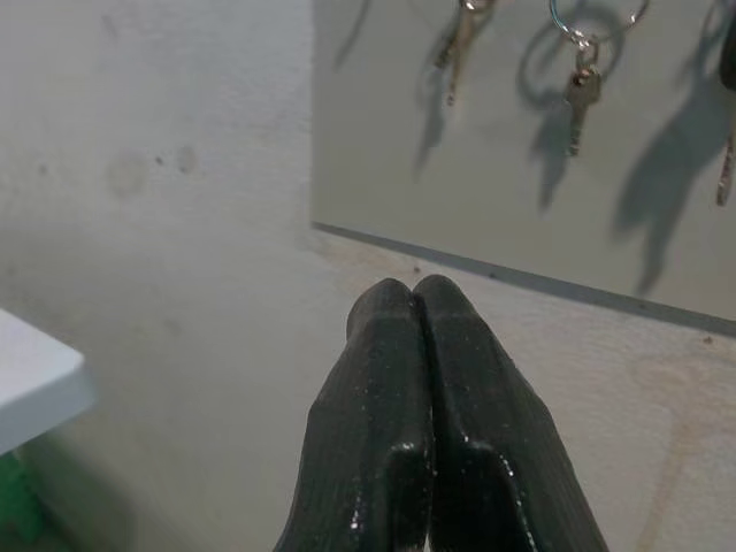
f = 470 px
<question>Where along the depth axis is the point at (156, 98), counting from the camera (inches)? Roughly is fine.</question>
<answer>about 16 in</answer>
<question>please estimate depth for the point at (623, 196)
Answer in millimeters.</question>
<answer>about 234 mm</answer>
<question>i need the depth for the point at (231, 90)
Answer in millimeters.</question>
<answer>about 359 mm</answer>
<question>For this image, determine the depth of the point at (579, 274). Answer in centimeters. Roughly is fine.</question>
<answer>about 26 cm</answer>
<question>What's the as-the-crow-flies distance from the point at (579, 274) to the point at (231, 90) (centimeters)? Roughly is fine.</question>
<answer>about 28 cm</answer>
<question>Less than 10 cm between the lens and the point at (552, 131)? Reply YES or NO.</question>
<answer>NO</answer>
